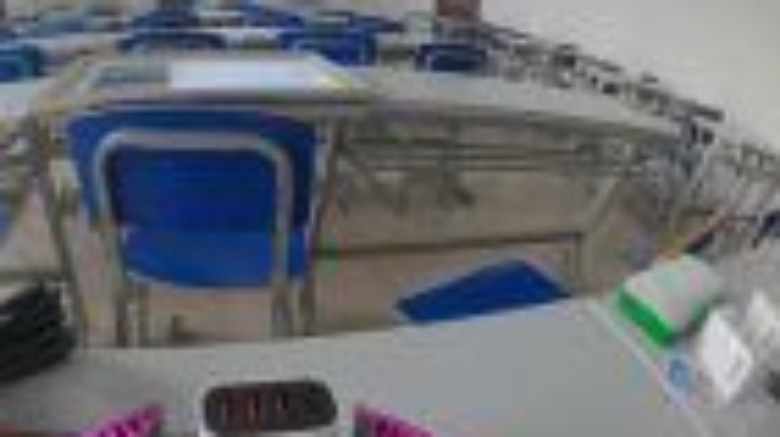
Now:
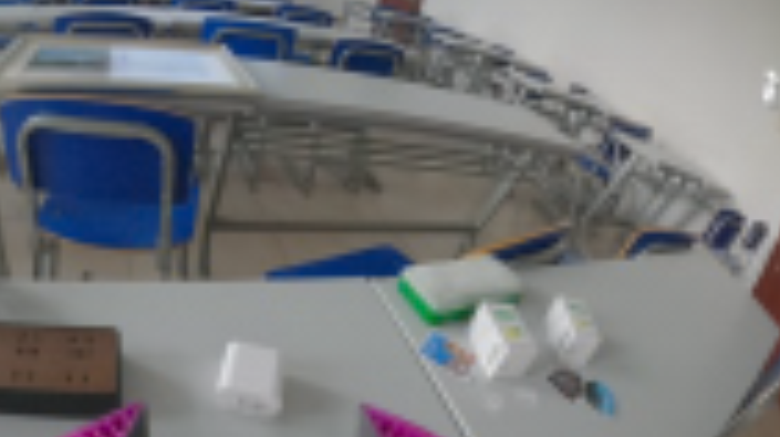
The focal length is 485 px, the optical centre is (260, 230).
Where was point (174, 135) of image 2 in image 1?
[290, 144]
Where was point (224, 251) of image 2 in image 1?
[328, 283]
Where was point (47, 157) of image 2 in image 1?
[130, 183]
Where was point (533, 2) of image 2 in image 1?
out of view
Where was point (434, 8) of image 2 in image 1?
[491, 12]
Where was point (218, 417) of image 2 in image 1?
out of view
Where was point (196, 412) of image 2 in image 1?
out of view
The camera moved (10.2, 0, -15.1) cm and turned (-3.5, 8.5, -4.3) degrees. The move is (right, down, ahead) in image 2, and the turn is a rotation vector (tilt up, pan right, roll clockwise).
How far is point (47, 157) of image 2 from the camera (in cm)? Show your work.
Match in image 1: (130, 183)
Lens distortion: too large to triangulate
Estimated depth ~ 85.2 cm
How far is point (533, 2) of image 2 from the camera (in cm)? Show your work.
Match in image 1: out of view, so can't triangulate
Estimated depth ~ 375.0 cm
